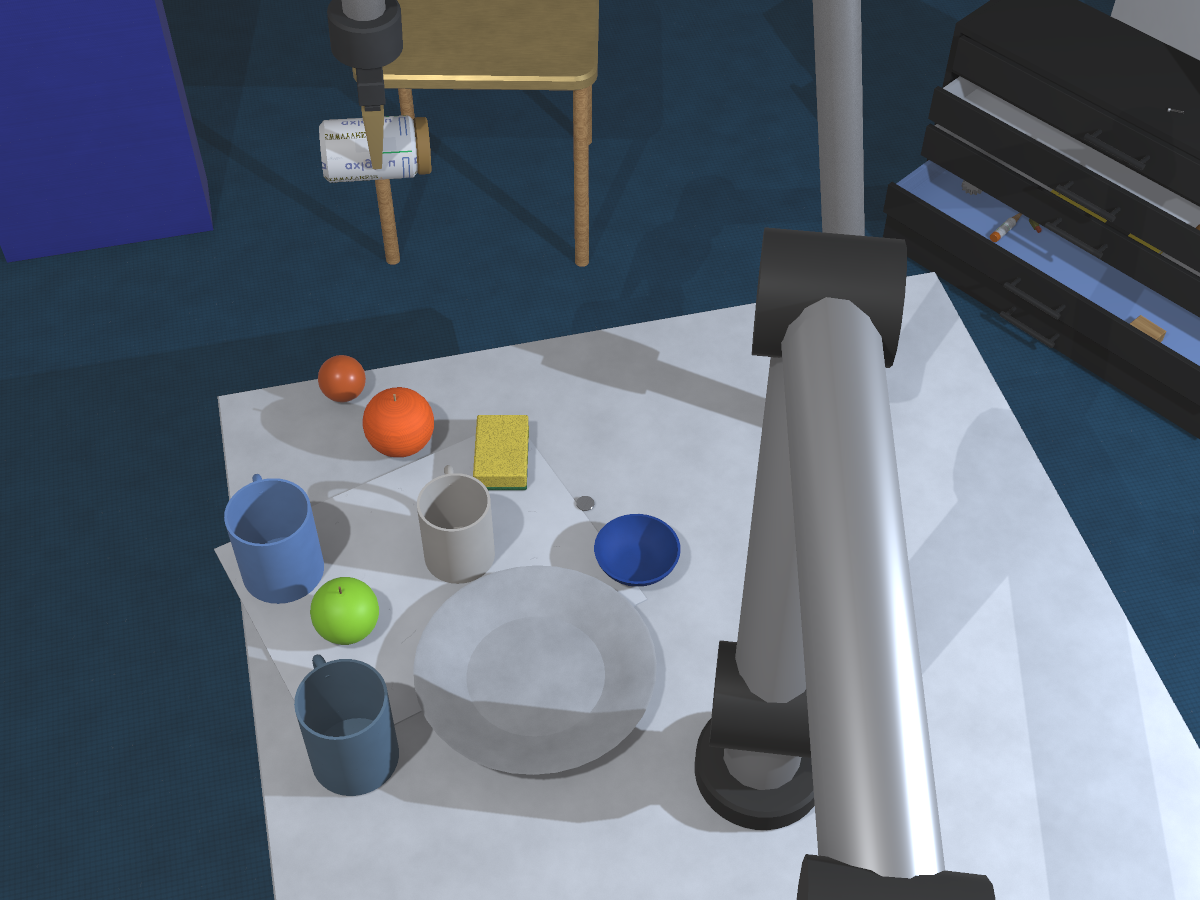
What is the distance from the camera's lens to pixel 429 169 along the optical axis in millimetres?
1662

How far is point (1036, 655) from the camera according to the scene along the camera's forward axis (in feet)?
5.305

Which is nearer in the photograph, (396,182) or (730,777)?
(730,777)

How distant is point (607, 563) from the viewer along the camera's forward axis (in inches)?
65.99

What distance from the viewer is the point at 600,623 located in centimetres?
162.6

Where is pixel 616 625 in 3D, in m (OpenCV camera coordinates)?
(0.018, 0.187, 1.619)

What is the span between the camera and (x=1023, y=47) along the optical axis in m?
2.770

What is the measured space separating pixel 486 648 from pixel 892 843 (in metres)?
0.776

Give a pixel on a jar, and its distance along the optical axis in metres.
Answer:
(355, 153), 1.631 metres

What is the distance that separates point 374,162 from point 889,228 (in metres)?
1.644

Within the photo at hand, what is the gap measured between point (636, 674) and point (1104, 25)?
72.21 inches

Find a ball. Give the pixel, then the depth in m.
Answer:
[341, 378], 1.802 m

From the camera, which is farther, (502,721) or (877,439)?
(502,721)

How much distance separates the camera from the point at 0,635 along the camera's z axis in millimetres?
2490

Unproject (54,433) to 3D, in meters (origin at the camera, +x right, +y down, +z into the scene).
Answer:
(-0.992, -0.030, 2.768)

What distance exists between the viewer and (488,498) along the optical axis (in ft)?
5.330

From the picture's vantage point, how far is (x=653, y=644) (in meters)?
1.593

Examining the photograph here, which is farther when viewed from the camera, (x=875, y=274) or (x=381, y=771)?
(x=381, y=771)

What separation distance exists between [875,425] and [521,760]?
61.5 cm
